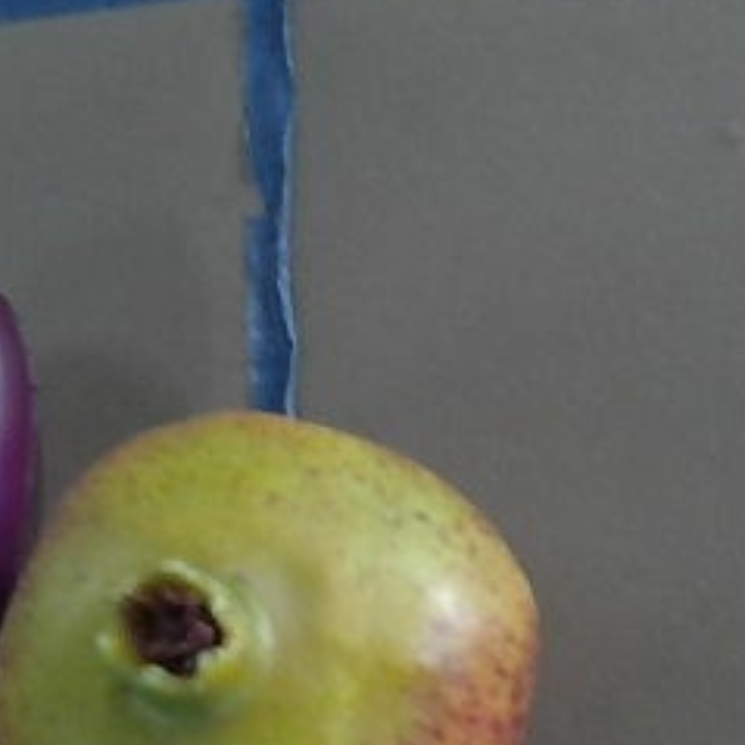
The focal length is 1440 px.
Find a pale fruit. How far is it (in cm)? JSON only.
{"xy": [257, 693], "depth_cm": 17.4}
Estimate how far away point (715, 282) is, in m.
0.24
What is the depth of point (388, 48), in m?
0.26
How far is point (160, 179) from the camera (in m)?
0.27
